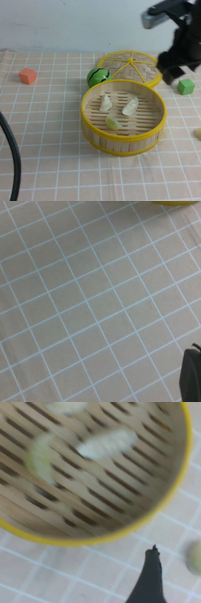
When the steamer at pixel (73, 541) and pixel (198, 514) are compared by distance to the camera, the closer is the steamer at pixel (73, 541).
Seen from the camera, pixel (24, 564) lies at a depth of 30.1 centimetres.
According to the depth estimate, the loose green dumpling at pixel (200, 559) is 31.2 centimetres from the camera.
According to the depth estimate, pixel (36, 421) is 27.5 centimetres from the camera.
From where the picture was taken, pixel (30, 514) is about 27.7 centimetres away.
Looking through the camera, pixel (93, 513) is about 28.2 centimetres away.
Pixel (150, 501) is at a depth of 27.5 centimetres.
